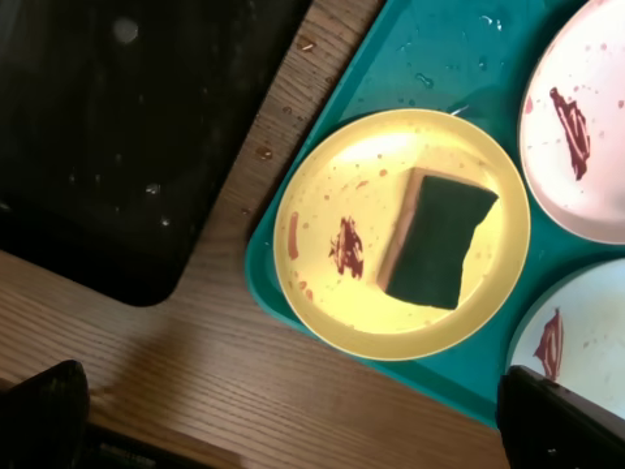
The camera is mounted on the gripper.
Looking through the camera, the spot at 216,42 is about 27.8 centimeters away.
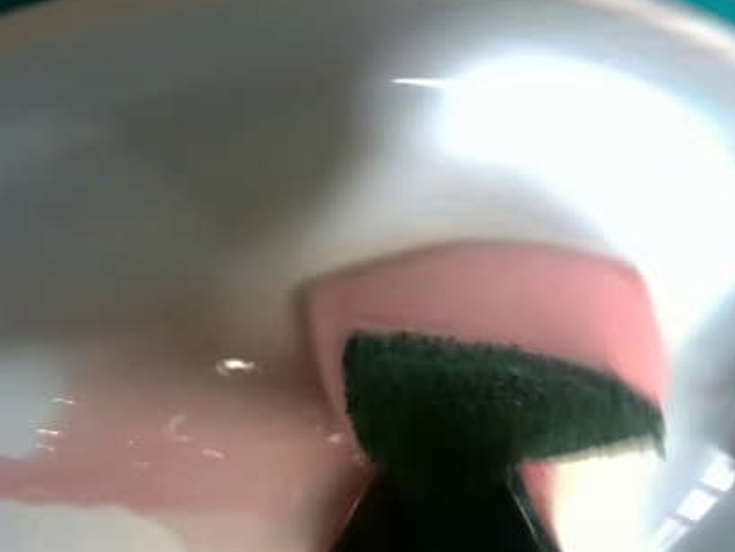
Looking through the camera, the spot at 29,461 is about 8.9 centimeters away.
